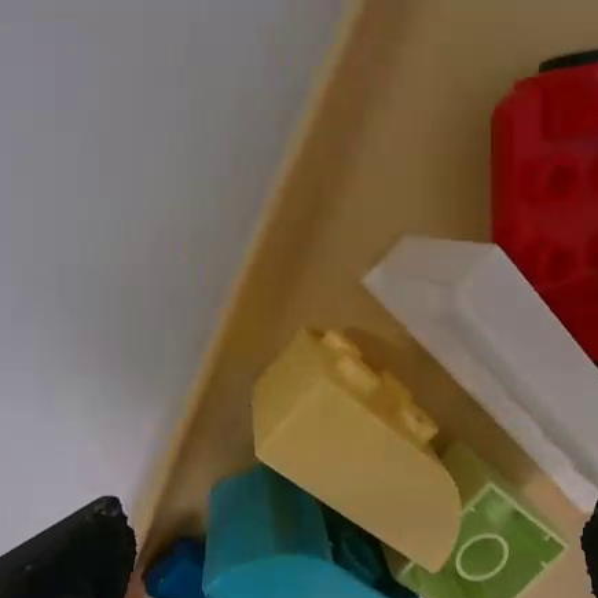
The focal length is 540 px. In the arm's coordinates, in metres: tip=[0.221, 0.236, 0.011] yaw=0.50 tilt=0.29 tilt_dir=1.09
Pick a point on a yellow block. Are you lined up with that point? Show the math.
Yellow block: pixel (355, 454)
Going straight down, the gripper lands at: (344, 501)
Gap right in the image ≈ 0.003 m
Gap up in the image ≈ 0.009 m
Image right, in the arm's axes = (cos(yaw), sin(yaw)) = (cos(0.50), sin(0.50)) = (0.878, 0.479)
Image up, in the arm's axes = (-sin(yaw), cos(yaw)) = (-0.479, 0.878)
Move = gap right × image right + gap up × image up = 0.003 × (0.878, 0.479) + 0.009 × (-0.479, 0.878) = (-0.002, 0.009) m
Goal = tip + move = (0.221, 0.236) + (-0.002, 0.009) = (0.219, 0.245) m
Distance to move = √((-0.002)² + 0.009²) = 0.009 m
Lined up (within 0.02 m)? 0.009 < 0.02, so yes
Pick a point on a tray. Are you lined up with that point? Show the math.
Tray: pixel (425, 153)
Going straight down, the gripper lands at: (344, 501)
Gap right in the image ≈ 0.026 m
Gap up in the image ≈ 0.064 m
Image right, in the arm's axes = (cos(yaw), sin(yaw)) = (cos(0.50), sin(0.50)) = (0.878, 0.479)
Image up, in the arm's axes = (-sin(yaw), cos(yaw)) = (-0.479, 0.878)
Move = gap right × image right + gap up × image up = 0.026 × (0.878, 0.479) + 0.064 × (-0.479, 0.878) = (-0.008, 0.069) m
Goal = tip + move = (0.221, 0.236) + (-0.008, 0.069) = (0.213, 0.305) m
Distance to move = √((-0.008)² + 0.069²) = 0.069 m
Lined up (within 0.02 m)? 0.069 ≥ 0.02, so no
